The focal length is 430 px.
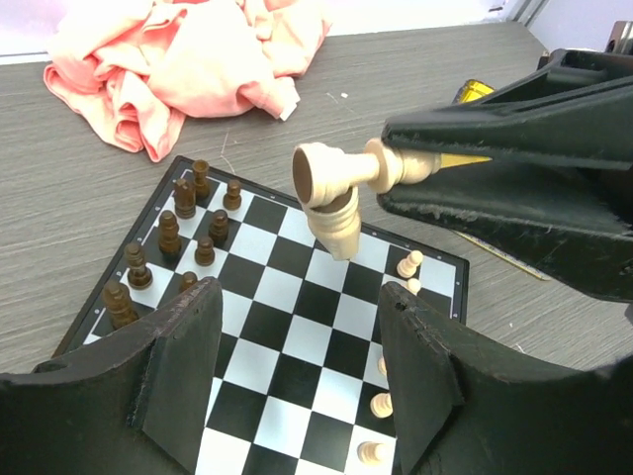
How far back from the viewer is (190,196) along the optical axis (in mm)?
330

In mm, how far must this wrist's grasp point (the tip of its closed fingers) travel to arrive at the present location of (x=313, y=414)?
175

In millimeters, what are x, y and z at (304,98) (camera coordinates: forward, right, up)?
(480, -14, 156)

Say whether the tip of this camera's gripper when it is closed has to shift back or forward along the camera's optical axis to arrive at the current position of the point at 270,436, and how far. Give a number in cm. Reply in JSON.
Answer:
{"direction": "forward", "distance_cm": 12.8}

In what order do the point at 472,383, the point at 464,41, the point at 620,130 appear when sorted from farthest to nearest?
the point at 464,41
the point at 620,130
the point at 472,383

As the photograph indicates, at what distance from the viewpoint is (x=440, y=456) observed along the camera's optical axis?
0.259ft

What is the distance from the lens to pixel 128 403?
69mm

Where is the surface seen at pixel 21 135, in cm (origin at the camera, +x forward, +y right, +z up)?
(36.9, -26.1, 9.1)

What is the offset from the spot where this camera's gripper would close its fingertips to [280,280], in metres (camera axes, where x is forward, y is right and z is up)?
(0.189, -0.023, -0.015)

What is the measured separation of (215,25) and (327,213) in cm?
34.2

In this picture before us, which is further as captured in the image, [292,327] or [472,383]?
[292,327]

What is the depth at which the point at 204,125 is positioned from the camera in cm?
42.4

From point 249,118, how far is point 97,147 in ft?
0.491

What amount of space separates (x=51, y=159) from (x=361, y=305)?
293 millimetres

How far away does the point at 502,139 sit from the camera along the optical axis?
4.27 inches

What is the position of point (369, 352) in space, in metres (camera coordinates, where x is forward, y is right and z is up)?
(0.325, 0.040, -0.087)

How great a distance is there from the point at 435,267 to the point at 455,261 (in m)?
0.023

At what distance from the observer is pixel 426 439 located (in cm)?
8.7

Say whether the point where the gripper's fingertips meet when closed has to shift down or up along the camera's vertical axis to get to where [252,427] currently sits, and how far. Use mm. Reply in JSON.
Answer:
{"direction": "down", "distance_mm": 106}

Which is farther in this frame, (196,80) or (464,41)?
(464,41)

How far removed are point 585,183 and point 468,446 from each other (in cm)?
10.6

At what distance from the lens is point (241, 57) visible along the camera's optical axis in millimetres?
386

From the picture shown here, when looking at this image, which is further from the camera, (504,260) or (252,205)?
(504,260)

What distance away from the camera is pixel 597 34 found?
631 mm

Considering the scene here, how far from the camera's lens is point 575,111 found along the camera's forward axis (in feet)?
0.339

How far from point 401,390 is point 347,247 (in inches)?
1.79

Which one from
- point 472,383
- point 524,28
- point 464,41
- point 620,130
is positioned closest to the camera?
point 472,383
